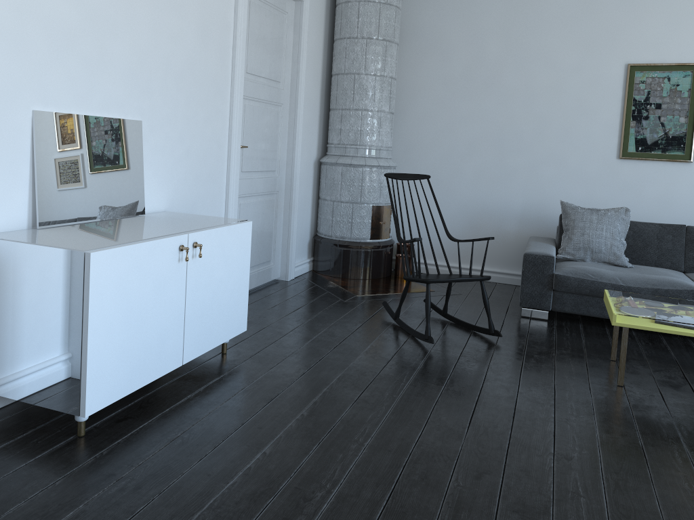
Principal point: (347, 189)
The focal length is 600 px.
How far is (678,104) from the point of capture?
500 centimetres

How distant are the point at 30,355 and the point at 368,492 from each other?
4.43 feet

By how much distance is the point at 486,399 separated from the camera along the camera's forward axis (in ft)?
9.40

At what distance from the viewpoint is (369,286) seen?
16.6ft

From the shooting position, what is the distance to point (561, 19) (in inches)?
208

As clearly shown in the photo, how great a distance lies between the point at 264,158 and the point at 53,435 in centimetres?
271

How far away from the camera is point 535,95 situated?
5.37m

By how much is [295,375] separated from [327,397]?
30cm

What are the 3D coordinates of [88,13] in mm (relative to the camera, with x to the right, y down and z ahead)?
(-1201, -814, 2772)

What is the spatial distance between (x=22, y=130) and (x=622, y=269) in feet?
13.3

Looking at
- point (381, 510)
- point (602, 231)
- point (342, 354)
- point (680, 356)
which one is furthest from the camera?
point (602, 231)

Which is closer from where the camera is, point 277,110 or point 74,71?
point 74,71

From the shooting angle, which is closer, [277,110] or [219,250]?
[219,250]

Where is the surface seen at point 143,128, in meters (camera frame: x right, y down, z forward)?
(-1.09, -0.33, 3.20)

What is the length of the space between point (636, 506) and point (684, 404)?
44.4 inches

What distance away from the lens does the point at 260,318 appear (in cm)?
395

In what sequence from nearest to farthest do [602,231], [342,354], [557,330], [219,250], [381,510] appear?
[381,510] < [219,250] < [342,354] < [557,330] < [602,231]

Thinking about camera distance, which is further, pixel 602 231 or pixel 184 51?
pixel 602 231

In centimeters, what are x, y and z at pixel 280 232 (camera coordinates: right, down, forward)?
(-56, 37, 506)

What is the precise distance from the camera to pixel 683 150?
500cm

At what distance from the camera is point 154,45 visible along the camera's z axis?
3.24 metres

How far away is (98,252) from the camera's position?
7.13ft

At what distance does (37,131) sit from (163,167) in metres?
0.91
